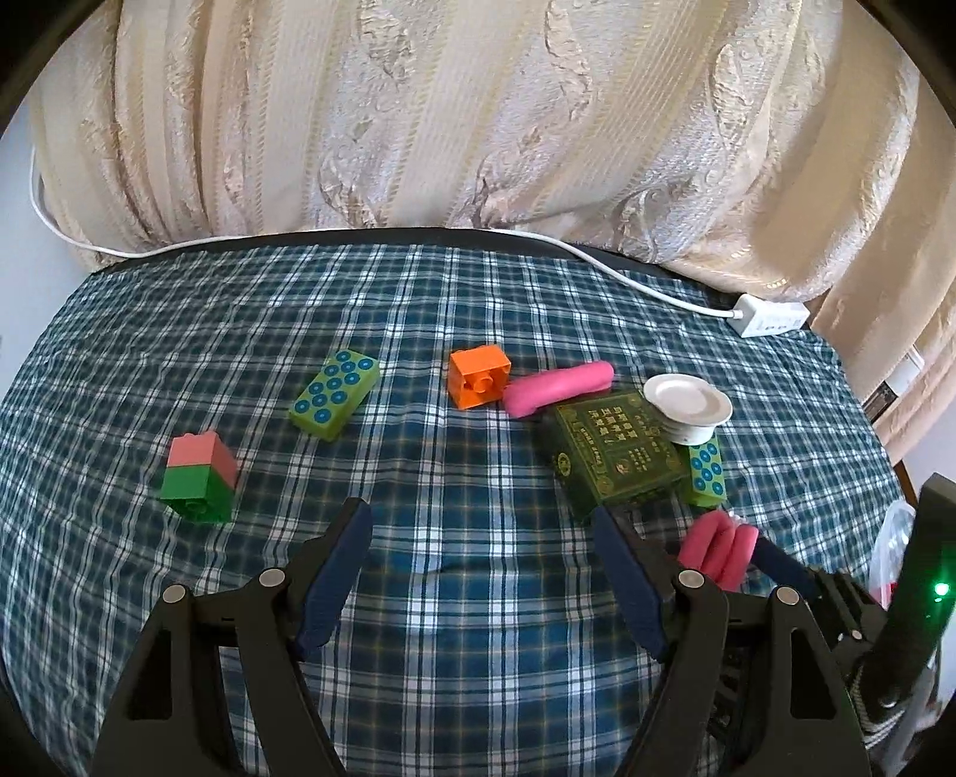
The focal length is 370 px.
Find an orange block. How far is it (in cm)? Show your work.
Pixel: (479, 370)
Endpoints: (447, 383), (509, 370)
Apparent size = sqrt((509 - 447)^2 + (383 - 370)^2) = 63 px
Real size: about 3.7 cm
Depth = focal length * real size / apparent size = 370 * 3.7 / 63 = 21.7 cm
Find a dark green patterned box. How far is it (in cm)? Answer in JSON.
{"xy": [609, 452], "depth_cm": 18.2}
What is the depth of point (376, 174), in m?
0.320
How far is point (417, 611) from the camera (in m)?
0.148
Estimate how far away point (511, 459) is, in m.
0.209
